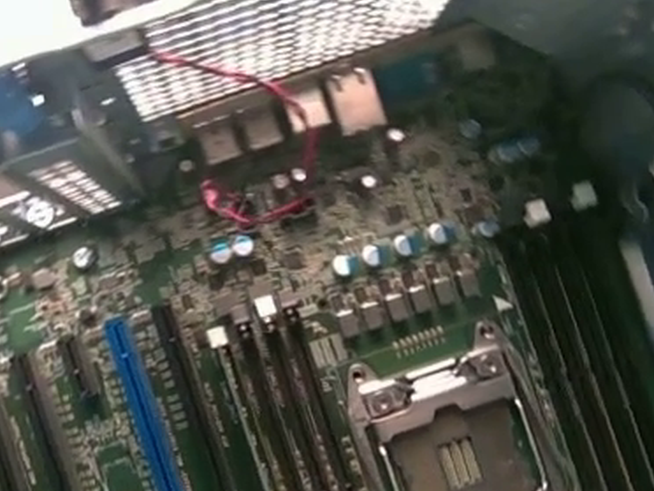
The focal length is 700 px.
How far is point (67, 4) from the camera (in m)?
0.140
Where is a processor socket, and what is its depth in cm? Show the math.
Location: (454, 449)
Edge pixels: (371, 488), (545, 430)
Apparent span = sqrt((545 - 371)**2 + (488 - 430)**2) = 183 px
Real span ~ 7.6 cm
Depth = focal length * real span / apparent span = 700 * 7.6 / 183 = 29.1 cm
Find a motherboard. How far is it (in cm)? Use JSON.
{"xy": [396, 388], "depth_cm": 28.3}
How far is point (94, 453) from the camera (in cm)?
28.8
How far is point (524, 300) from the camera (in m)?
0.286
